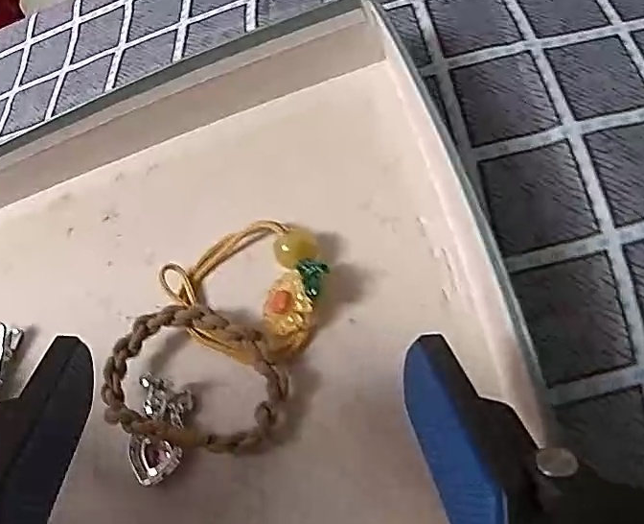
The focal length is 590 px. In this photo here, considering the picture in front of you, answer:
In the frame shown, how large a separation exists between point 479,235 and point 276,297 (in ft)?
0.214

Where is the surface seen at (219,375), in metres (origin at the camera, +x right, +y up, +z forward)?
(-0.032, -0.036, 0.184)

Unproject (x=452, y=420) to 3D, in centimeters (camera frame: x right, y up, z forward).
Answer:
(2.2, -2.7, 9.6)

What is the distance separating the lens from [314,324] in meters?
0.181

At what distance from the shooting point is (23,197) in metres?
0.250

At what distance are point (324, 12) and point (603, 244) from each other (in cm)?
12.6

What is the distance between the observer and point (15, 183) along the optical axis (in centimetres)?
24.4

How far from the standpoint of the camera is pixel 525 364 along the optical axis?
0.431ft

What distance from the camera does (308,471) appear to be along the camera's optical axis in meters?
0.163

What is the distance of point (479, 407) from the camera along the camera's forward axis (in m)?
0.097

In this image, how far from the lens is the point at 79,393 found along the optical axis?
0.106 m

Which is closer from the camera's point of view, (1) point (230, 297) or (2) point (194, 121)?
(1) point (230, 297)

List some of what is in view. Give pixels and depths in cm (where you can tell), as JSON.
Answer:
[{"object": "braided ring", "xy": [263, 426]}, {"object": "heart charm", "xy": [152, 460], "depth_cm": 17.3}, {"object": "hair tie", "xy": [253, 282]}, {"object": "tray", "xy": [445, 157], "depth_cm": 16.6}]

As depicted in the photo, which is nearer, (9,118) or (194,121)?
(194,121)

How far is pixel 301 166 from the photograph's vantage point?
0.213 metres

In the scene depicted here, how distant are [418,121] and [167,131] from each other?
10.5 centimetres

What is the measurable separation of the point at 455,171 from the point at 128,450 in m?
0.133

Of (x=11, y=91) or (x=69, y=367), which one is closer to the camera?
(x=69, y=367)
